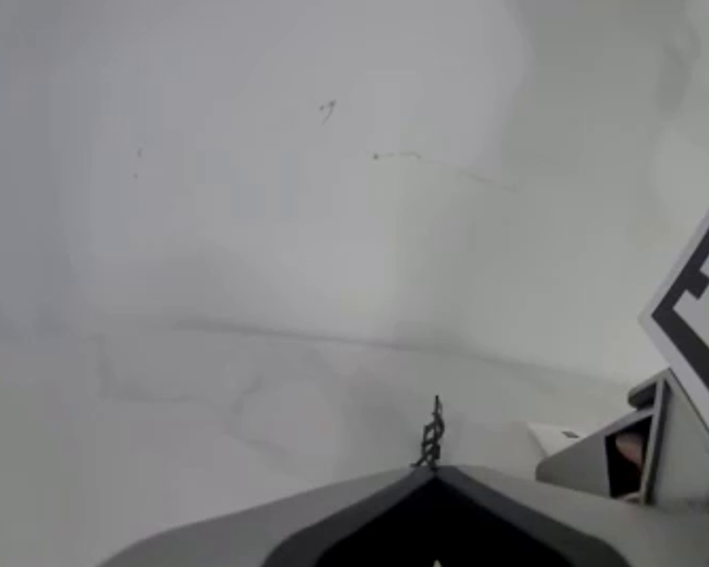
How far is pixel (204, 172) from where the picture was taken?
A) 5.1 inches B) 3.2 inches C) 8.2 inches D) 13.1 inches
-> D
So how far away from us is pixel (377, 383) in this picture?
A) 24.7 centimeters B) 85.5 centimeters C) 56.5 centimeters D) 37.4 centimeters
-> A
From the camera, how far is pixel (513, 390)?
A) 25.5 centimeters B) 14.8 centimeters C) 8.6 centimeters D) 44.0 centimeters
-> A
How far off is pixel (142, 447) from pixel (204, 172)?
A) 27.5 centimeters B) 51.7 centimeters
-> A
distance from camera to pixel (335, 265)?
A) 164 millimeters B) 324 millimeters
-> B
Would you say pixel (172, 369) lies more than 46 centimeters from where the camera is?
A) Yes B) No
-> B
